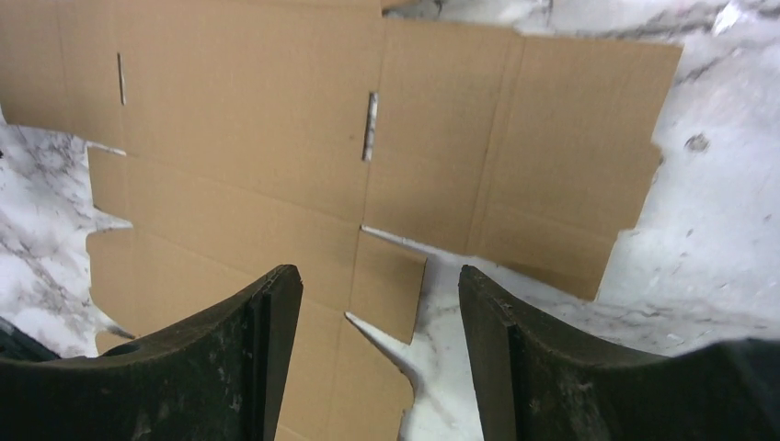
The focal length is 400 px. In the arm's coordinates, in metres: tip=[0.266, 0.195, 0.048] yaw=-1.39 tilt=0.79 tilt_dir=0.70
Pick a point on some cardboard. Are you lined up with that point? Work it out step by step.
Cardboard: at (223, 86)
Spot straight below the gripper: (417, 249)
Gap right in the image ≈ -0.109 m
Gap up in the image ≈ 0.077 m
Image right, in the arm's axes = (cos(yaw), sin(yaw)) = (cos(-1.39), sin(-1.39)) = (0.180, -0.984)
Image up, in the arm's axes = (-sin(yaw), cos(yaw)) = (0.984, 0.180)
Move = gap right × image right + gap up × image up = -0.109 × (0.180, -0.984) + 0.077 × (0.984, 0.180) = (0.056, 0.121) m
New position = tip + move = (0.266, 0.195) + (0.056, 0.121) = (0.322, 0.316) m
Distance to move = √(0.056² + 0.121²) = 0.133 m
Lined up (within 0.02 m)? 0.133 ≥ 0.02, so no
